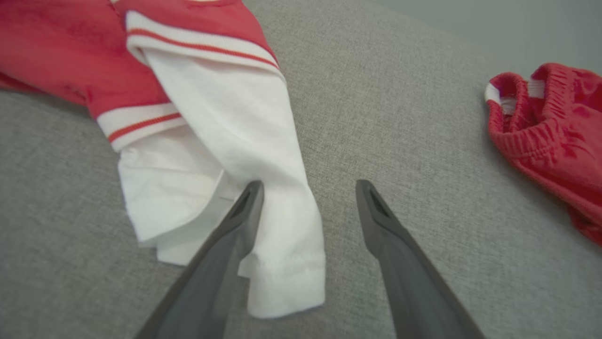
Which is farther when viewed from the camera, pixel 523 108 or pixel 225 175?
pixel 523 108

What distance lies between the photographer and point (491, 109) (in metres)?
0.171

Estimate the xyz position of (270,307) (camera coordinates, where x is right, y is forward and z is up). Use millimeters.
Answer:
(-11, 89, -54)

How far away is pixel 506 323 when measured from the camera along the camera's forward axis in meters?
0.103

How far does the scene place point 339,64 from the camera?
0.563 ft

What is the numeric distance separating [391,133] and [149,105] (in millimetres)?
134

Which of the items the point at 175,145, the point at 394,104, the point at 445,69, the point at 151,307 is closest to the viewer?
the point at 151,307

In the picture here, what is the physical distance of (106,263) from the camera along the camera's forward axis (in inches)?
3.47

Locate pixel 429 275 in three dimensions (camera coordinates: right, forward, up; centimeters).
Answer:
(3.6, 6.4, -3.0)

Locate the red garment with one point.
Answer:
(550, 127)

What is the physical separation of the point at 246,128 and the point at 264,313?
77 mm

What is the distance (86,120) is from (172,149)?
0.169ft

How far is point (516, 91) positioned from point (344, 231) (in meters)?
0.187

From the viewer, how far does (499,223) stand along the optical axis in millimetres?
129

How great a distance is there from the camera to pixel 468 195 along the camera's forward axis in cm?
13.4

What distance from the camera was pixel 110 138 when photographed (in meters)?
0.097

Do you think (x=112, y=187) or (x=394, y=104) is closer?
(x=112, y=187)

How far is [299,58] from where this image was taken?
0.167 metres
